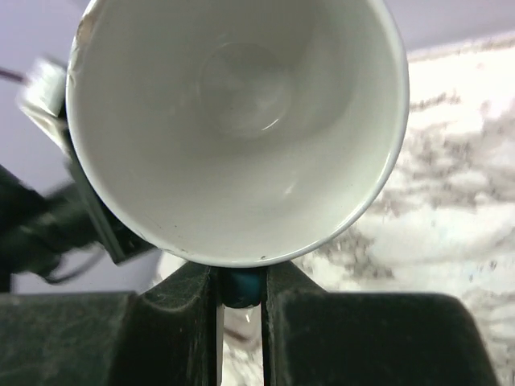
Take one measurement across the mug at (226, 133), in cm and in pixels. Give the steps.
Actual size: about 9.6 cm
Opposite edges: (71, 133), (403, 133)
Apparent size = 403 - 71 = 332 px
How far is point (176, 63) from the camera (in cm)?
11.2
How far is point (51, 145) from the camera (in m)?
0.64
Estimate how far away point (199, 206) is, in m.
0.11
